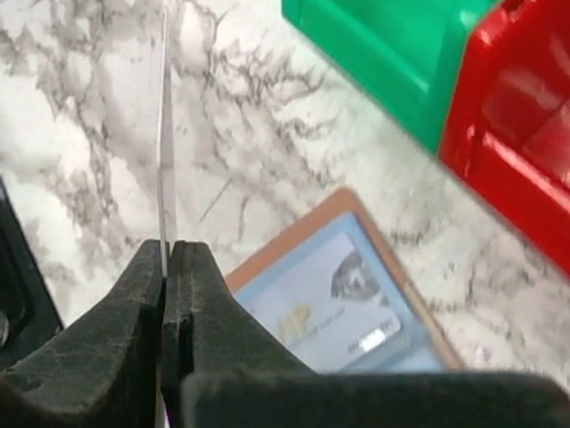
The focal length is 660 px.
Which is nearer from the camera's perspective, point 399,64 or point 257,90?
point 399,64

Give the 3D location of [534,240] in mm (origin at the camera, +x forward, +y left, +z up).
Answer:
(253, -89, -9)

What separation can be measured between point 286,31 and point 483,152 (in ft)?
0.54

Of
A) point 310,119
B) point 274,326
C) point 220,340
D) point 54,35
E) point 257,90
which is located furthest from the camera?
point 54,35

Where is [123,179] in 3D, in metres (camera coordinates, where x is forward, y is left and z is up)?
(0.427, 0.107, 0.023)

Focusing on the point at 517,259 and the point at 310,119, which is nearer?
the point at 517,259

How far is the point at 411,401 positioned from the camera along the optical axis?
0.114ft

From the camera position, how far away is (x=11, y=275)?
17.99 inches

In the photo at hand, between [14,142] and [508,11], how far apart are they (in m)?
0.40

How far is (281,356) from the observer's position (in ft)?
0.28

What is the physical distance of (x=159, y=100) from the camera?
1.399ft

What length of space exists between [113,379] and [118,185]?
37.0 centimetres

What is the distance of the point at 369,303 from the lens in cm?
30.5

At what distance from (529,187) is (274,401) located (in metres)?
0.23

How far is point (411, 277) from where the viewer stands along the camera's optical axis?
1.014 feet

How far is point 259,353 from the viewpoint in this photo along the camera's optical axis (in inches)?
3.32

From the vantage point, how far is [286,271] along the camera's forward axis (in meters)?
0.33

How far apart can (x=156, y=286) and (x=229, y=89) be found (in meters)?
0.30

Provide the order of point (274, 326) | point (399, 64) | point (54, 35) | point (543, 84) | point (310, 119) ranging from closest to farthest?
point (543, 84), point (399, 64), point (274, 326), point (310, 119), point (54, 35)

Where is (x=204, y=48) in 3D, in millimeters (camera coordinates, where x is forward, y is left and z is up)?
(415, 52, 106)

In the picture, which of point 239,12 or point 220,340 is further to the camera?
point 239,12

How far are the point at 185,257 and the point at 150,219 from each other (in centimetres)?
28.6

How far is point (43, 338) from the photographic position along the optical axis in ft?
1.42
